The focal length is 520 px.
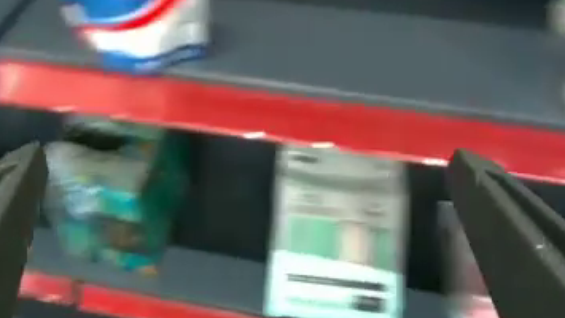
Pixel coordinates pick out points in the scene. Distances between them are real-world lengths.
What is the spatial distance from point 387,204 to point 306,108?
0.331m

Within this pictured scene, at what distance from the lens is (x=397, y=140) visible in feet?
1.428

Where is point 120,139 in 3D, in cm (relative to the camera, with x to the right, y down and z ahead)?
(-20.2, -2.5, 63.8)

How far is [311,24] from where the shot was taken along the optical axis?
0.498 m

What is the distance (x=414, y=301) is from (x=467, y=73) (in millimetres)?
395

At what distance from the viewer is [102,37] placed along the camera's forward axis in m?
0.413

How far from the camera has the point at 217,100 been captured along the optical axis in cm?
43.0

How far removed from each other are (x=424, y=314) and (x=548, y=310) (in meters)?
0.679

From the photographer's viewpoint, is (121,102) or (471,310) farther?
(471,310)

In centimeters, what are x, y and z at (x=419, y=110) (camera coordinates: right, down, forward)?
(10.5, -3.7, 42.7)

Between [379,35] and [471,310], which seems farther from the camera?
[471,310]

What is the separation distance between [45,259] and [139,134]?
0.239 m

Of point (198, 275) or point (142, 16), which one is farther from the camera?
point (198, 275)

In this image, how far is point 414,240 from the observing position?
0.812 meters

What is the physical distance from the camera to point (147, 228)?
2.127ft

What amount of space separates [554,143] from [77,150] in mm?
481

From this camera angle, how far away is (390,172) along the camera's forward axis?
73.8 centimetres

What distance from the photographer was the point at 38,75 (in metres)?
0.430

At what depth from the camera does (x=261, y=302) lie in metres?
0.702

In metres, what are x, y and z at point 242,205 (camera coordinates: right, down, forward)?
(-0.062, 0.073, 0.809)

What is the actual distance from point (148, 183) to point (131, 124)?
0.287 ft
